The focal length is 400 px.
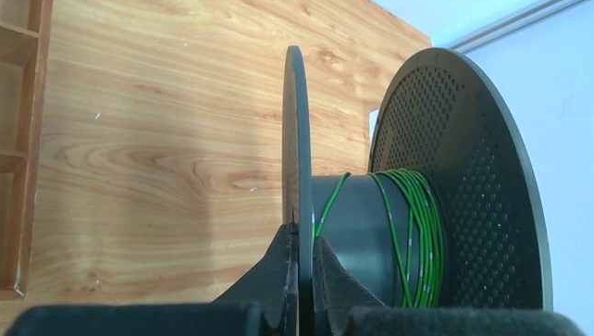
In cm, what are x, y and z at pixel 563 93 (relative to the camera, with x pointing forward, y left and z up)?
(74.8, -50.9, 14.2)

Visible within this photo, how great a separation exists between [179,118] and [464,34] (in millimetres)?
717

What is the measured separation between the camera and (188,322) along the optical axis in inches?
1.30

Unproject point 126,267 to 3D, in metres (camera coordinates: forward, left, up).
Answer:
(0.322, 0.138, -0.080)

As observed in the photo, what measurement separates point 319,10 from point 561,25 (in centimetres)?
50.2

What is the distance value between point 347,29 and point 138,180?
1.410ft

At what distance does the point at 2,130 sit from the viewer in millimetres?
285

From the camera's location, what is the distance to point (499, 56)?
84.0 centimetres

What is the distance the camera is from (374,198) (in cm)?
17.6

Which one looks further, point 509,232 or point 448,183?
point 448,183

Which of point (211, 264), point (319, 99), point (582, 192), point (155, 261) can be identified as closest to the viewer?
point (155, 261)

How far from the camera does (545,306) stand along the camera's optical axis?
0.340 feet

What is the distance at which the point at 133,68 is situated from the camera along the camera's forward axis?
14.60 inches

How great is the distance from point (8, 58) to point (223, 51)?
20.7 centimetres

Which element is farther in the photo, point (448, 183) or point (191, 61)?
point (191, 61)

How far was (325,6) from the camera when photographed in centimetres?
61.3

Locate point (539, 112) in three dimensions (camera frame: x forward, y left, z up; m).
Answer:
(0.775, -0.479, 0.109)

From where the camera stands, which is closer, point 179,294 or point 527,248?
point 527,248

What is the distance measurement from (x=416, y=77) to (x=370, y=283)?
100mm

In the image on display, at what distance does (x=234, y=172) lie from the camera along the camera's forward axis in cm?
42.0

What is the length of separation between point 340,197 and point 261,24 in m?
0.387

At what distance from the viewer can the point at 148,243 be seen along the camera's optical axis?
1.114 ft

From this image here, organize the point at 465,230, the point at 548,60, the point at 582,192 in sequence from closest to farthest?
the point at 465,230
the point at 582,192
the point at 548,60
